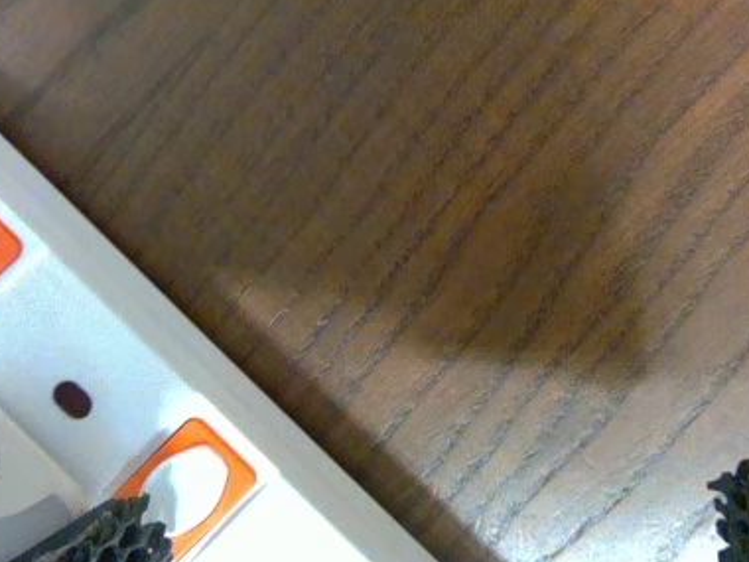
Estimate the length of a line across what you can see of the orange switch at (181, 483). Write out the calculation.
Actual span ≈ 1.6 cm
Endpoints: (152, 454), (219, 521)
Span in the image = √((219 − 152)² + (521 − 454)²) = 95 px
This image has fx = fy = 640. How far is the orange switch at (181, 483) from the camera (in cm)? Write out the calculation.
Depth = focal length × actual span ÷ span in the image = 640 × 1.6 ÷ 95 = 10.8 cm
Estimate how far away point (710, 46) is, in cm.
10.4
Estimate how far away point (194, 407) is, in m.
0.105
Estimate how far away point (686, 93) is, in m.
0.106
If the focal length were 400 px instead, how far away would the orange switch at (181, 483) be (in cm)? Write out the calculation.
Depth = focal length × actual span ÷ span in the image = 400 × 1.6 ÷ 95 = 6.7 cm
